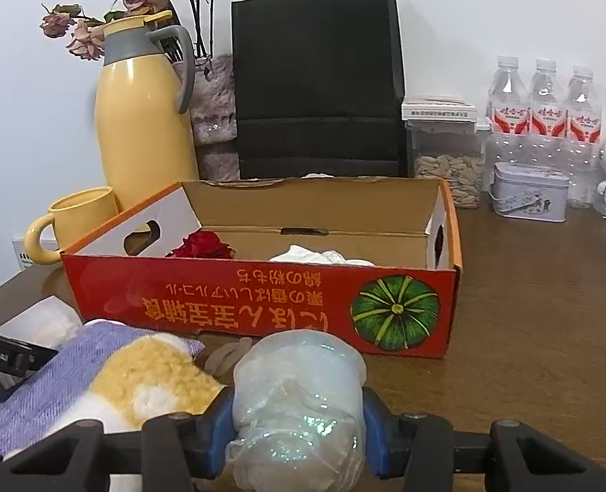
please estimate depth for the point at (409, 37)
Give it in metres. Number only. 0.603
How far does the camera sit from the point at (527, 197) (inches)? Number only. 20.0
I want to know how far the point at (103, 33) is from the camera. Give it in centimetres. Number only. 50.2
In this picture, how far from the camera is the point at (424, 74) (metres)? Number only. 0.620
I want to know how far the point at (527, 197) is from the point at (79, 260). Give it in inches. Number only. 20.8
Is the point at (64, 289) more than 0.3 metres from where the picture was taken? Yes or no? yes
